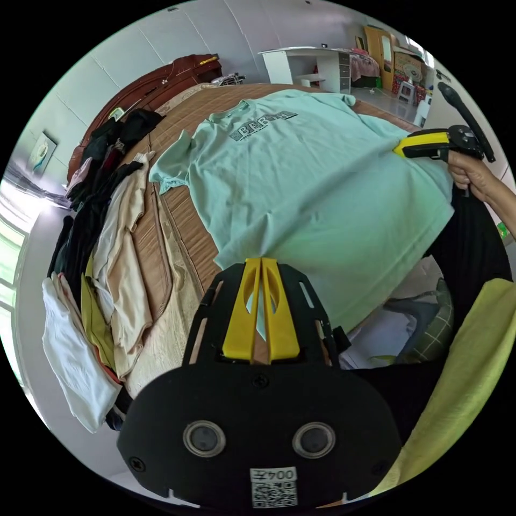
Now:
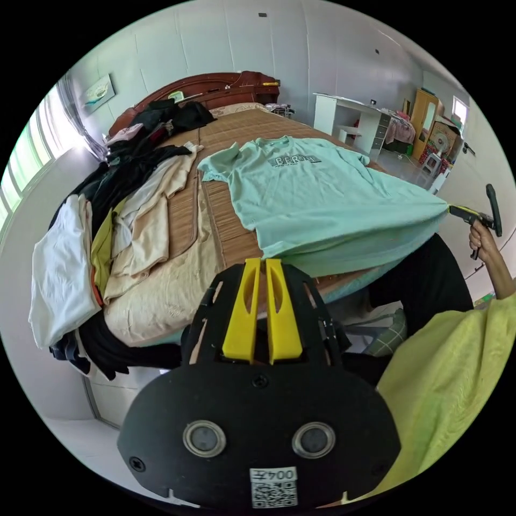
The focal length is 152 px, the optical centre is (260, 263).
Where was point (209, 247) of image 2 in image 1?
[190, 296]
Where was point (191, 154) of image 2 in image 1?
[143, 166]
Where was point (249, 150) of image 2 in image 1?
[204, 133]
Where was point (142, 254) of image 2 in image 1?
[127, 321]
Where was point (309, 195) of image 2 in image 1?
[299, 165]
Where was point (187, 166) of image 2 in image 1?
[141, 183]
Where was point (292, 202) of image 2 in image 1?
[279, 184]
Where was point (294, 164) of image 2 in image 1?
[264, 128]
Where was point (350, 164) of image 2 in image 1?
[335, 107]
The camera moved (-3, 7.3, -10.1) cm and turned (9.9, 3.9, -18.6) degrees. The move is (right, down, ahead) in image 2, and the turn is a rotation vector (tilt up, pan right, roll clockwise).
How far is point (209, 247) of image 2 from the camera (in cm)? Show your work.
In image 1: (190, 296)
Lens distortion: small
Corrected for the turn = (190, 296) rotated by (-9.9, -3.9, 18.6) degrees = (162, 298)
Parallax in y = 298 - 247 = 51 px
Pixels from centre = 298 - 263 = 35 px
Depth = (focal length * move down - pixels from centre * move ahead) / parallax = (152 * 7.3 - 35 * (-10.1)) / 51 = (1109.6 - (-353.5)) / 51 = 1463.1 / 51 = 28.7 cm
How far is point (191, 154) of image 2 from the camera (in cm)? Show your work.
In image 1: (143, 166)
Lens distortion: too large to triangulate
Depth: about 53.5 cm
